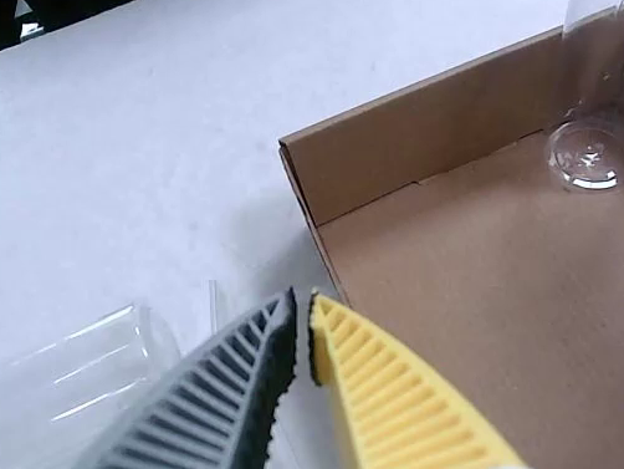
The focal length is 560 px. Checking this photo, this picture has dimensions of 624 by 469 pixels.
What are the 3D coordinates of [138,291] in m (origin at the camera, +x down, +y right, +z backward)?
(0.027, -0.083, -0.274)

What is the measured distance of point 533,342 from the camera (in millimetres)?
222

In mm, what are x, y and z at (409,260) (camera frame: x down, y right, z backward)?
(12, 43, -250)

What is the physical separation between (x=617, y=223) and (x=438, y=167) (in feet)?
0.265

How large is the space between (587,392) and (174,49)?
318 mm

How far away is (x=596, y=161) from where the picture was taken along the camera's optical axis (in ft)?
0.804

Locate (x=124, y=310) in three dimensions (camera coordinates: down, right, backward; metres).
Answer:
(0.035, -0.087, -0.269)

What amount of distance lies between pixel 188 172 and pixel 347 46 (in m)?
0.127

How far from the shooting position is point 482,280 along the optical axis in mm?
238

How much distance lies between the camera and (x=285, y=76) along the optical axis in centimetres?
34.3

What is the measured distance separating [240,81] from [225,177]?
0.076 m

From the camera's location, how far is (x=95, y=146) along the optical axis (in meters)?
0.338

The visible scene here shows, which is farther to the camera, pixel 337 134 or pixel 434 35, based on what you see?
pixel 434 35

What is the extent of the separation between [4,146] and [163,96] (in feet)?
0.331

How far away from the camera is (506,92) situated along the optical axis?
0.243 m

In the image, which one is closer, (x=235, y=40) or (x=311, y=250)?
(x=311, y=250)

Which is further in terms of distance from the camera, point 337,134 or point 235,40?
point 235,40

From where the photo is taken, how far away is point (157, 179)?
313mm

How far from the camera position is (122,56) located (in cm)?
38.9

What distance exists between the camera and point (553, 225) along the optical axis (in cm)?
24.7

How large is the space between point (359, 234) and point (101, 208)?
0.470ft
